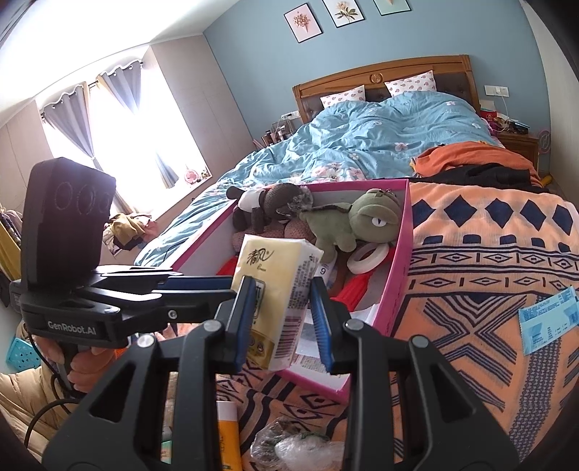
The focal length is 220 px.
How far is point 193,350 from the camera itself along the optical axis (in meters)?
0.062

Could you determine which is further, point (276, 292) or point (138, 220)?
point (138, 220)

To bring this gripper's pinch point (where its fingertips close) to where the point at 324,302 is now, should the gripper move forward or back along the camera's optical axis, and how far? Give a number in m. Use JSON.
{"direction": "back", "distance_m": 0.035}

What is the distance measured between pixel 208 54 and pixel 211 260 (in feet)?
10.046

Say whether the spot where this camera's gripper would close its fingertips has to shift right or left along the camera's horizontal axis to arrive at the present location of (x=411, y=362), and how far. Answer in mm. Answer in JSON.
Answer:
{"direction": "right", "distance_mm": 43}

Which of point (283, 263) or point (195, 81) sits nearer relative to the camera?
point (283, 263)

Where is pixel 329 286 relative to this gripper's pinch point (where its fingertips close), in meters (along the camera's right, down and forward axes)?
(0.063, 0.040, 0.149)

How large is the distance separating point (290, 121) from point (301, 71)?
0.615 meters

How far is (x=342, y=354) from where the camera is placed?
2.66 inches

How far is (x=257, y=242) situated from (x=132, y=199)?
8.466 ft

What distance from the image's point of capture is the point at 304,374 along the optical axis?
177mm

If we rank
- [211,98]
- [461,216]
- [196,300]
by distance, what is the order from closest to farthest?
1. [196,300]
2. [461,216]
3. [211,98]

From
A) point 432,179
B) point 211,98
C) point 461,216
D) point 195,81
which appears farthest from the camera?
point 211,98

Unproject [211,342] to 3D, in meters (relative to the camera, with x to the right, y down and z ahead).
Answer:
(-0.025, 0.041, 0.070)

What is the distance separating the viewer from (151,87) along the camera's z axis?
1955 millimetres

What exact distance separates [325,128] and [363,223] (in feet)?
4.824

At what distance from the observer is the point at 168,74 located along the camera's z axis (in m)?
1.869

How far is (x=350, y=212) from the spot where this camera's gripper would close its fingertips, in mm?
160

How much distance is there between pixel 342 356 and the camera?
0.220 ft

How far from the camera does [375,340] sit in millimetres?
66

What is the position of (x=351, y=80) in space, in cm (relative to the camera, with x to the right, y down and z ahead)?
(63.8, -132.7, 161.9)

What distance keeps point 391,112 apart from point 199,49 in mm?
2510

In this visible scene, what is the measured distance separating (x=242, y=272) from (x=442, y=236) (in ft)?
0.976

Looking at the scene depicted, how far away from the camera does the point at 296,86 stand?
78.80 inches

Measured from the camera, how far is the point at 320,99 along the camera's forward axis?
1.905m

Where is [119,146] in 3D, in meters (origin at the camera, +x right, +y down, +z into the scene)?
(-1.781, -0.903, 1.881)
